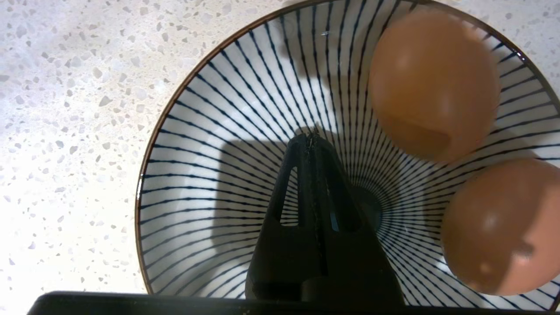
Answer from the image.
distance from pixel (x=98, y=250) to pixel (x=143, y=89)?
Options: 4.2cm | 8.6cm
8.6cm
distance from pixel (x=53, y=167) to pixel (x=91, y=124)?
Options: 2.9cm | 1.5cm
2.9cm
distance from pixel (x=128, y=218) to pixel (x=390, y=210)?
Options: 13.0cm | 20.4cm
13.0cm
